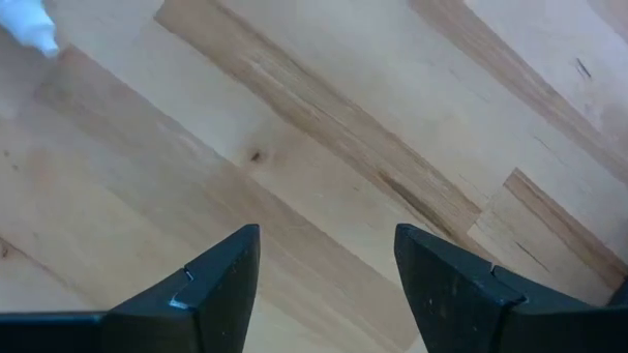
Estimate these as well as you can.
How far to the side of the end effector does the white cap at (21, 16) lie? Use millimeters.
120 millimeters to the left

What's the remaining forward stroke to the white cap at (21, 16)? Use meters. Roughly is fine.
0.05 meters

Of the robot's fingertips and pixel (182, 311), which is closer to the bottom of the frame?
pixel (182, 311)

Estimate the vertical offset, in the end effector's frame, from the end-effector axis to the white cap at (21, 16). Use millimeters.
72 millimeters up

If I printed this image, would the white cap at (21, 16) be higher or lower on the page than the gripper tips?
higher

